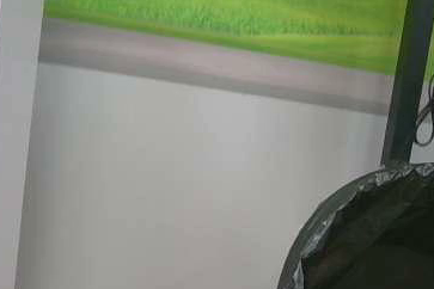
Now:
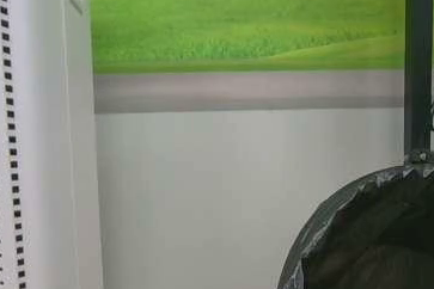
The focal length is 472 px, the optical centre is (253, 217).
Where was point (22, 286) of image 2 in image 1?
out of view
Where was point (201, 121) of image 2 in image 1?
[167, 92]
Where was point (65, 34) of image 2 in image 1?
out of view
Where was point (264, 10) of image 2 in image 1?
out of view
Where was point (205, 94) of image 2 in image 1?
[176, 64]
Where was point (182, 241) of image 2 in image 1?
[125, 222]
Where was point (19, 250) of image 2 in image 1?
out of view
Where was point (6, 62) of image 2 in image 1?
out of view
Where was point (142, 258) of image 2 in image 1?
[77, 233]
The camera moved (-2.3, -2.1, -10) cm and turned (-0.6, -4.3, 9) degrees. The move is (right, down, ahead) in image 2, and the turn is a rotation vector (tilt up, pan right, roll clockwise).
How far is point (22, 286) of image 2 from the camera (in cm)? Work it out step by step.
Match in image 1: out of view, so can't triangulate
Depth ~ 55.2 cm
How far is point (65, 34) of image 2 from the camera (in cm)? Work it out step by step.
Match in image 1: out of view, so can't triangulate
Depth ~ 63.8 cm
